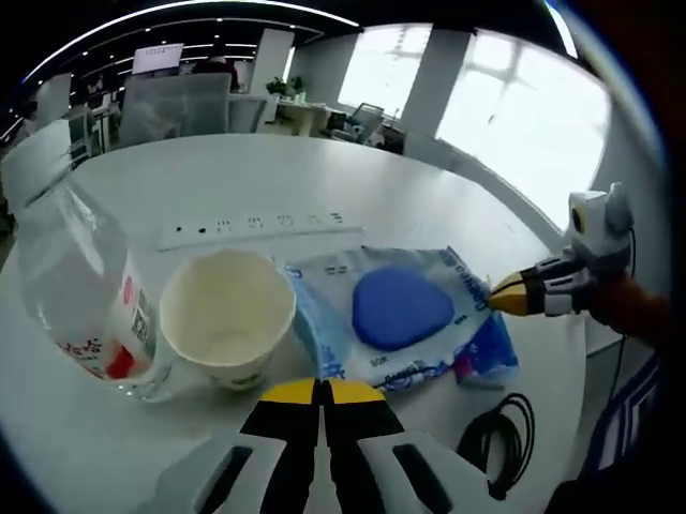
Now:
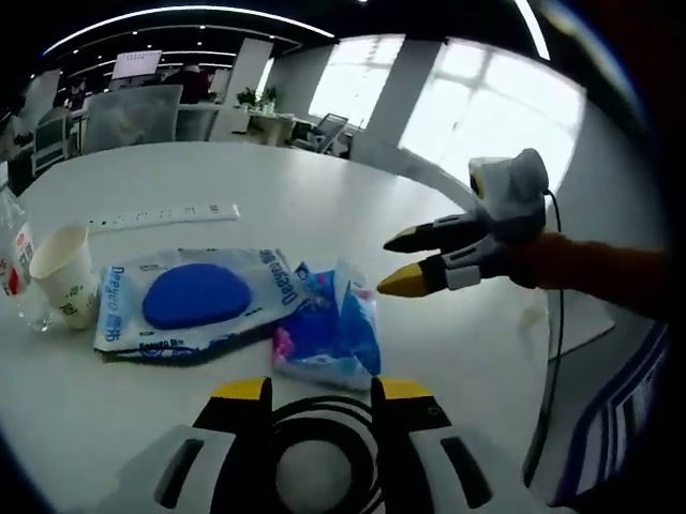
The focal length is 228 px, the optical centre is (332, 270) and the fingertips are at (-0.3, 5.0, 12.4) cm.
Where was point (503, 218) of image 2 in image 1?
[602, 255]
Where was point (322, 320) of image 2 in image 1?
[490, 331]
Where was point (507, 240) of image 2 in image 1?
[599, 275]
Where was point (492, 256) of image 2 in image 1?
[583, 288]
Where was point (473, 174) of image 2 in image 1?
[576, 208]
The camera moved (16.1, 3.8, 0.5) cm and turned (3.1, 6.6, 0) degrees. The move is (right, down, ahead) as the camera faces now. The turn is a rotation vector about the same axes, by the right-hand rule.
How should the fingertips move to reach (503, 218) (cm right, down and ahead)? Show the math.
Match in image 1: (602, 255)
Lens distortion: too large to triangulate
Depth by eye ≈ 15.0 cm
Right of the camera ≈ 14.6 cm
Down from the camera ≈ -4.4 cm
From the fingertips = (right, down, depth) - fingertips = (14.6, -4.4, 15.0) - (-0.3, 5.0, 12.4) = (14.9, -9.4, 2.6) cm
Between the fingers? no
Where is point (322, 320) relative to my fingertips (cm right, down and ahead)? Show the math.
Match in image 1: (490, 331)
Lens distortion: too large to triangulate
Depth by eye ≈ 22.3 cm
Right of the camera = (x - centre x) * depth / focal length = (322 - 332) * 22.3 / 228 = -1.0 cm
Down from the camera = (y - centre y) * depth / focal length = (320 - 270) * 22.3 / 228 = 4.9 cm
From the fingertips = (right, down, depth) - fingertips = (-1.0, 4.9, 22.3) - (-0.3, 5.0, 12.4) = (-0.7, -0.1, 9.9) cm
Between the fingers? no
